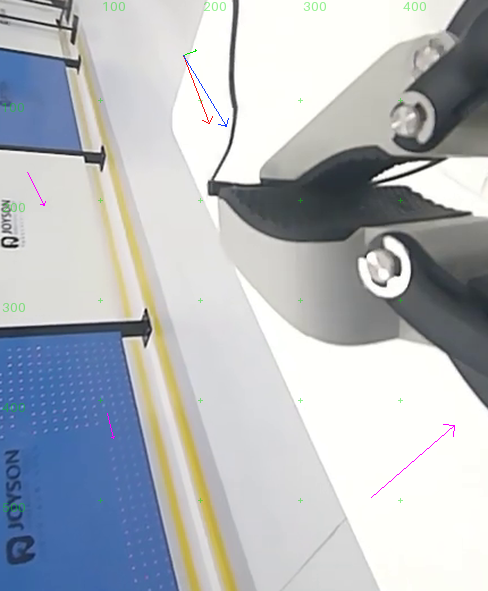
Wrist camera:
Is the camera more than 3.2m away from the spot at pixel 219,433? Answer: no
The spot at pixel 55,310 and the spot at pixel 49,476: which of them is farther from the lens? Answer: the spot at pixel 55,310
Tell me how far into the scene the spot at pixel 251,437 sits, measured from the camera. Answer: 1.80m
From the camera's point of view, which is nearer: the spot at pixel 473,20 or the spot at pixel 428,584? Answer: the spot at pixel 473,20
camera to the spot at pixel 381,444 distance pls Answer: 0.40m
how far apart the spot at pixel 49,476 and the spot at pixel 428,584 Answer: 1.92m
